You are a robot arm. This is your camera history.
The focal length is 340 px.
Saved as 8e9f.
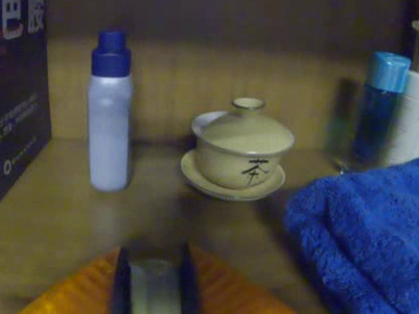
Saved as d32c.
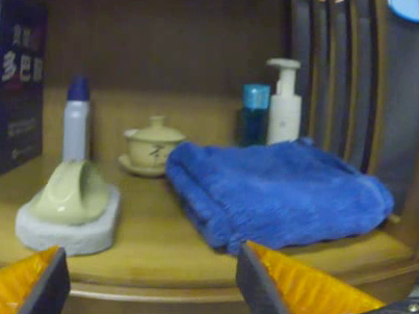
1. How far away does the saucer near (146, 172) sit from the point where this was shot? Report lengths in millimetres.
Approximately 424 mm.
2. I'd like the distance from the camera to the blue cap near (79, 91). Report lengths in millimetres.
Approximately 414 mm.
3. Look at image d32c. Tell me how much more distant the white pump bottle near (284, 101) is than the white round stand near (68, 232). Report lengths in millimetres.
Approximately 244 mm.
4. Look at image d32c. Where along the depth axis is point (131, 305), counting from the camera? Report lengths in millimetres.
Approximately 189 mm.
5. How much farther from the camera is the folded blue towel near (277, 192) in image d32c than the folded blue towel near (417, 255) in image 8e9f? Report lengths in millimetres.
112 mm.
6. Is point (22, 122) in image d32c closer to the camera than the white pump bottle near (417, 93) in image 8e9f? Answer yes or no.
No.
